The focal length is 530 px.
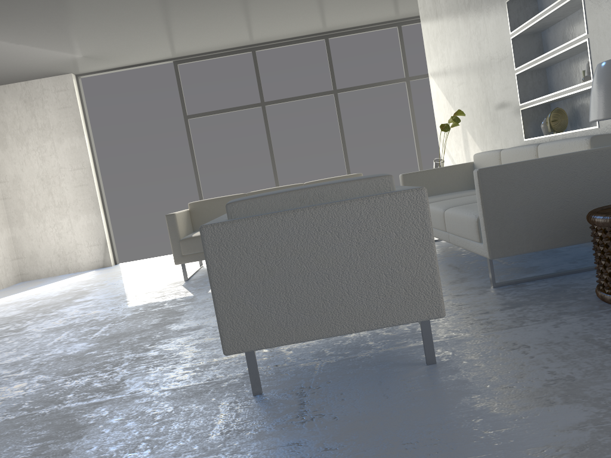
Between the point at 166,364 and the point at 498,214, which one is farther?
the point at 498,214

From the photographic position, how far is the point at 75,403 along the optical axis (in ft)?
6.56

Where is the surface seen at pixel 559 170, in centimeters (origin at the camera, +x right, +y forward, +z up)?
(120, 250, 28)

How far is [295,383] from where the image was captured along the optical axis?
1816mm

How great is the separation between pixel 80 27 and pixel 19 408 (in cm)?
419

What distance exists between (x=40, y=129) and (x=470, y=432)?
683 centimetres

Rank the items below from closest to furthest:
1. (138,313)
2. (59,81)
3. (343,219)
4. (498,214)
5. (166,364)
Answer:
(343,219) < (166,364) < (498,214) < (138,313) < (59,81)

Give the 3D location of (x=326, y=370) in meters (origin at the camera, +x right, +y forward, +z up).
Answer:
(0.07, 1.89, -0.51)

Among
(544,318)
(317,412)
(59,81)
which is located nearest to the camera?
(317,412)

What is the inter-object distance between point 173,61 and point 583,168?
5610mm

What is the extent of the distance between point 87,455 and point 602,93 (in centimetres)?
215

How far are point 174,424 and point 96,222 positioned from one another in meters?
5.72

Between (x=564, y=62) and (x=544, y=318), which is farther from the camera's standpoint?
(x=564, y=62)

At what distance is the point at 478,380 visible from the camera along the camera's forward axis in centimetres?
159

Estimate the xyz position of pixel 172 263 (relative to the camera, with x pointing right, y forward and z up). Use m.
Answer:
(-1.50, 6.00, -0.40)

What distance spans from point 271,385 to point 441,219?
1782 mm

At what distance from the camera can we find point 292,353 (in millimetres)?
2136

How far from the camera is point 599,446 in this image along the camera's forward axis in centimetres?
115

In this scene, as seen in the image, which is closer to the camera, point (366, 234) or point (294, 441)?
point (294, 441)

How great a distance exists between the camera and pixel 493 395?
1478 mm

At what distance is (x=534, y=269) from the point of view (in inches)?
111

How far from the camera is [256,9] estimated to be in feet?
18.0

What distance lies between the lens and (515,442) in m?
1.23
